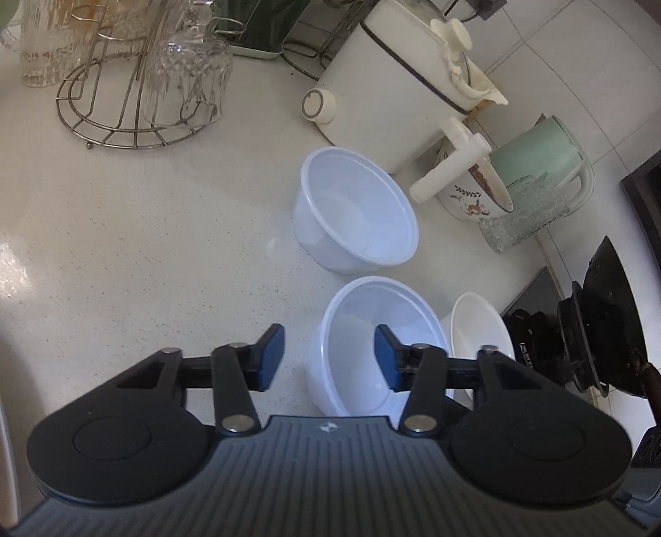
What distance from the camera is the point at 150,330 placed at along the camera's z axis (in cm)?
15.5

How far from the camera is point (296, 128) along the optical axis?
1.068 ft

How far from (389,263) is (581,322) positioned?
0.417m

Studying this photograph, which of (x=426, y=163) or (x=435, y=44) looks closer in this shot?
(x=435, y=44)

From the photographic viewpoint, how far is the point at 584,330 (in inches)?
14.86

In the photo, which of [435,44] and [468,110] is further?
[468,110]

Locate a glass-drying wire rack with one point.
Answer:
[123, 111]

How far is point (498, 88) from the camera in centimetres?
72.4

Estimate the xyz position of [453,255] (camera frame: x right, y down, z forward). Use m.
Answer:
(0.162, -0.005, 0.386)

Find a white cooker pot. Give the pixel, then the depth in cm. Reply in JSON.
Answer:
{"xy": [393, 83], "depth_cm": 26.6}

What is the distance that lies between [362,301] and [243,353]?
13.0 cm

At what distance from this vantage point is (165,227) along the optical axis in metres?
0.190

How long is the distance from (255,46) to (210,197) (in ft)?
0.891

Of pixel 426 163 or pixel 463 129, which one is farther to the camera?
pixel 426 163

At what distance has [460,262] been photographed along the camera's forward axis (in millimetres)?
390

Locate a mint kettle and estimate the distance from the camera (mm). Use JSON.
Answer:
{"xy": [545, 157], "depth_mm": 471}

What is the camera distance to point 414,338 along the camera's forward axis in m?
0.231

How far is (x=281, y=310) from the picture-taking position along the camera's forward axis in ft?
0.698

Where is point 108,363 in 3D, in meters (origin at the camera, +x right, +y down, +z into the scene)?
(-0.122, 0.057, 0.131)

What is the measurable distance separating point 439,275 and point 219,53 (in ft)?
1.025
